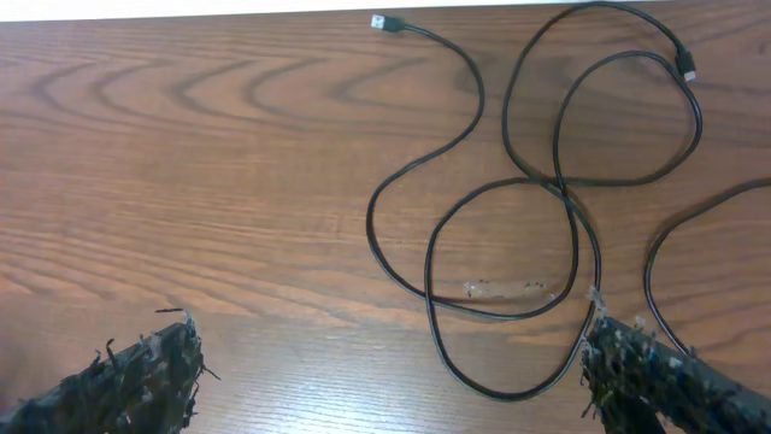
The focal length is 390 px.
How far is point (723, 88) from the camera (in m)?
0.372
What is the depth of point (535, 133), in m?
0.391
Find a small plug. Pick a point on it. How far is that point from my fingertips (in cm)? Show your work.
Where the fingertips would meet: pixel (381, 358), depth: about 9.5 cm
Small plug: pixel (687, 65), depth: about 37.3 cm
Forward = object depth - fingertip depth = 37.3 - 9.5 = 27.8 cm
Right of the fingertips: about 29.5 cm
Down from the fingertips: about -17.9 cm
Total distance = sqrt(forward^2 + right^2 + down^2) = sqrt(27.8^2 + 29.5^2 + (-17.9)^2) = 44.3 cm
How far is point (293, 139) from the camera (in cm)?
43.0
